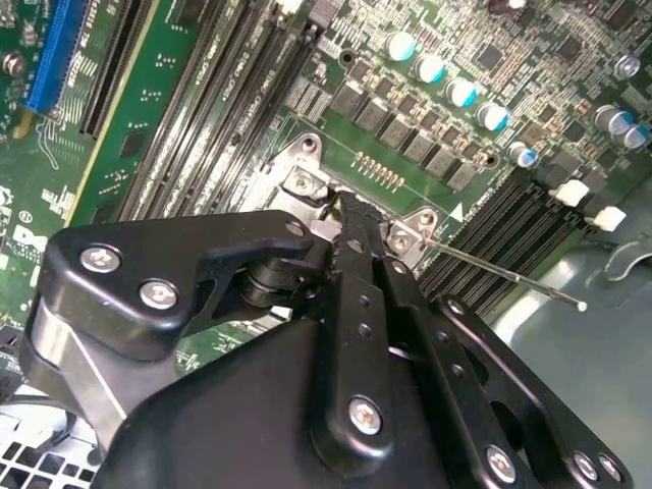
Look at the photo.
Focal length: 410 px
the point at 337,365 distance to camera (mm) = 69
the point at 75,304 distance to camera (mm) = 64
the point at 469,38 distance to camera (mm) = 133
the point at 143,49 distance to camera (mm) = 106
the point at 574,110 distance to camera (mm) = 144
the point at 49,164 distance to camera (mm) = 153
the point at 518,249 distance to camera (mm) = 170
